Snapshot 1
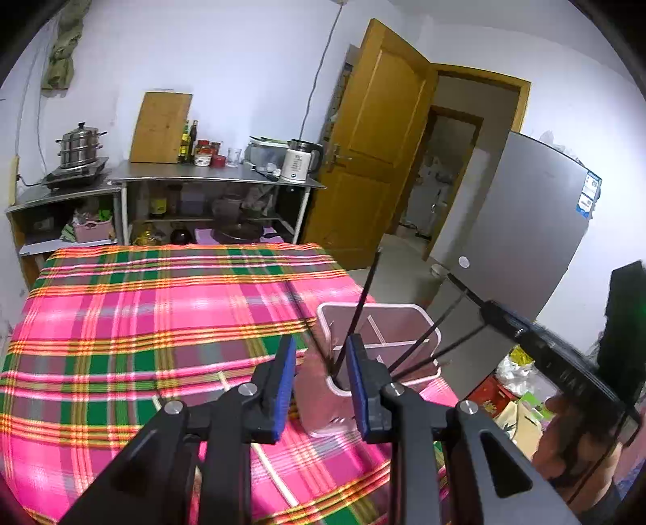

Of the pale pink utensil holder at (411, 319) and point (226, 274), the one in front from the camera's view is the pale pink utensil holder at (411, 319).
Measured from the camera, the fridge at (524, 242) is 754 millimeters away.
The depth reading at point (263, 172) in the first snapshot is 1319 millimeters.
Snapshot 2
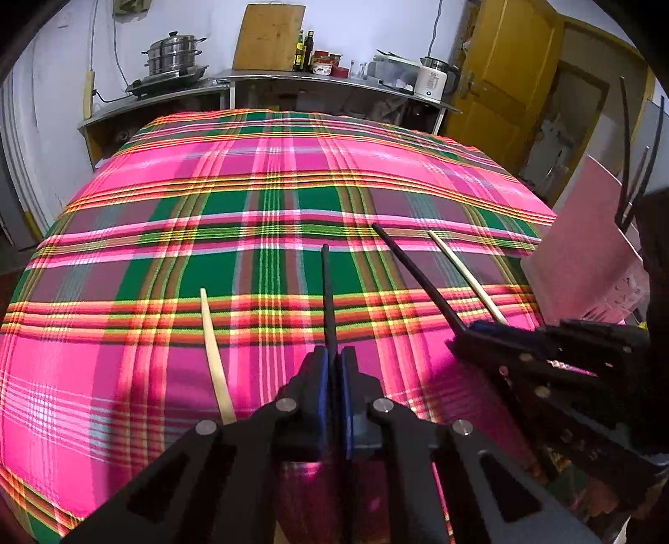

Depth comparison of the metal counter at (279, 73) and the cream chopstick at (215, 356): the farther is the metal counter.
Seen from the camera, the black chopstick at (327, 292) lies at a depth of 151 millimeters.
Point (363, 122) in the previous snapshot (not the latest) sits 1352 millimeters from the camera.
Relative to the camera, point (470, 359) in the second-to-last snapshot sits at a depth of 1015 millimeters.
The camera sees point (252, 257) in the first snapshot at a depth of 569 millimeters.
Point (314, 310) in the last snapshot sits 142 millimeters from the camera.
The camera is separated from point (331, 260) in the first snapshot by 664 millimeters.
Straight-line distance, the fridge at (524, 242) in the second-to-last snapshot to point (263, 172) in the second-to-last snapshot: 1371 millimeters.
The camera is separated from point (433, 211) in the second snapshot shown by 231 millimeters.
